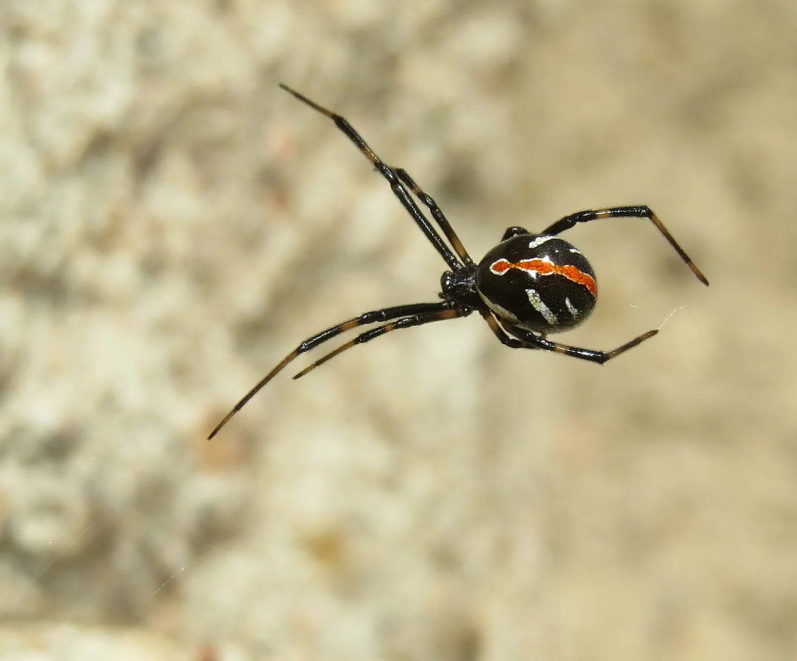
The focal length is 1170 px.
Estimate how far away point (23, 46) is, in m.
0.06
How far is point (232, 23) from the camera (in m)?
0.07
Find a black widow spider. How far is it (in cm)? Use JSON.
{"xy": [487, 286], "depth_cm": 6.1}
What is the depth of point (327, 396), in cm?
8.0
